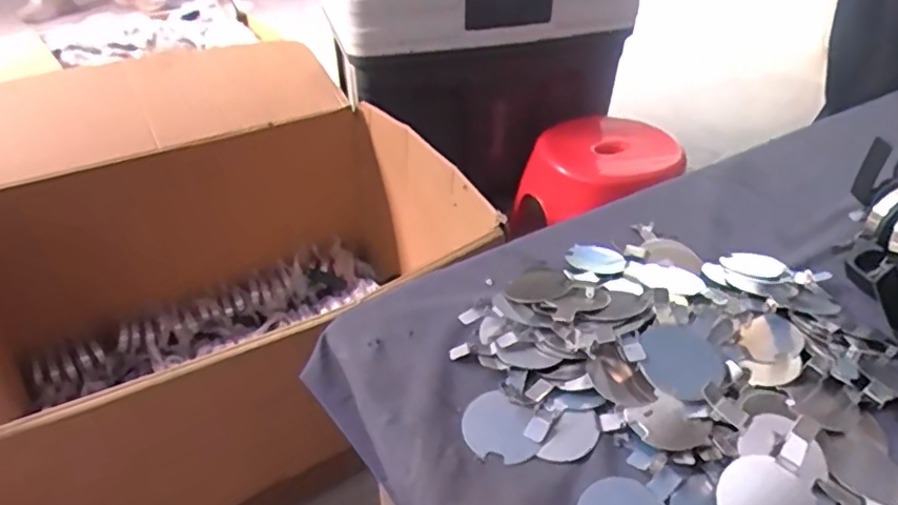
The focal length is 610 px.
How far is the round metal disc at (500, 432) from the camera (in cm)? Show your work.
Opposite edges: (466, 444), (539, 444)
Physical span ≈ 5.1 cm
Span in pixels = 539 - 466 = 73 px
Depth = focal length × physical span / span in pixels = 610 × 5.1 / 73 = 42.6 cm
